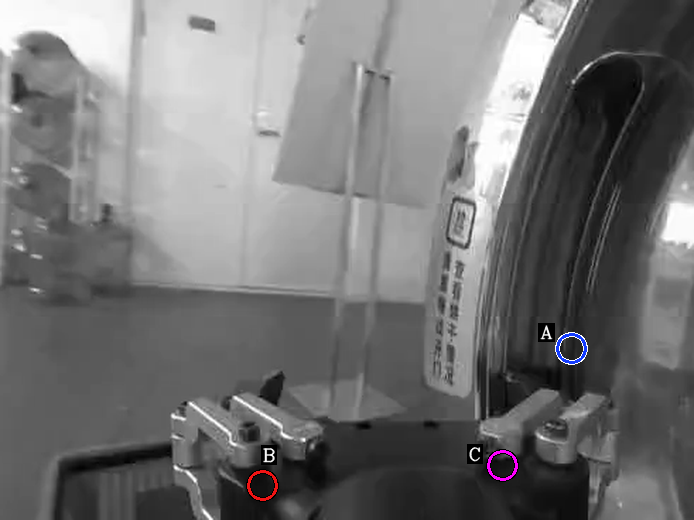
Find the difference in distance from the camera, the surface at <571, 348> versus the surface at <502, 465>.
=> 12.3 cm.
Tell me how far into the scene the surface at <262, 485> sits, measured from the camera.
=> 12.3 cm.
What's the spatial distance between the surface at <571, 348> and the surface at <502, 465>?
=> 14.7 cm.
